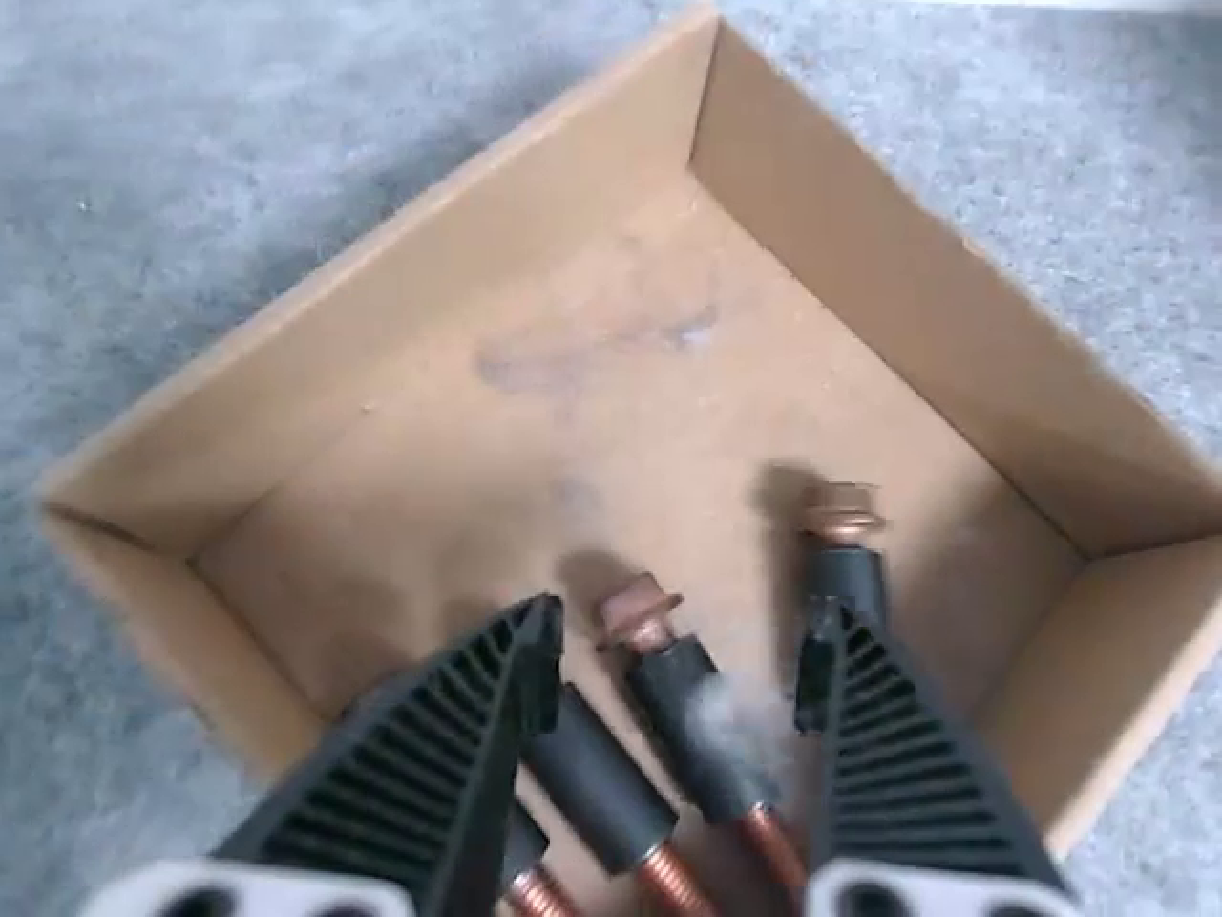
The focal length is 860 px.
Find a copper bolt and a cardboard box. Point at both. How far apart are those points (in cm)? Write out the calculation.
Copper bolt: at (842, 514), depth ≈ 19.0 cm
Cardboard box: at (673, 306), depth ≈ 21.4 cm
Gap in the image plane ≈ 6.2 cm
Depth gap = 21.4 − 19.0 = 2.4 cm
Straight-line distance = √(gap in the image plane² + depth gap²) = √(6.2² + 2.4²) = 6.6 cm
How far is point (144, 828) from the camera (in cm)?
16.9
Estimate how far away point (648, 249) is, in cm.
21.8
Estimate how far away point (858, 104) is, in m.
0.243
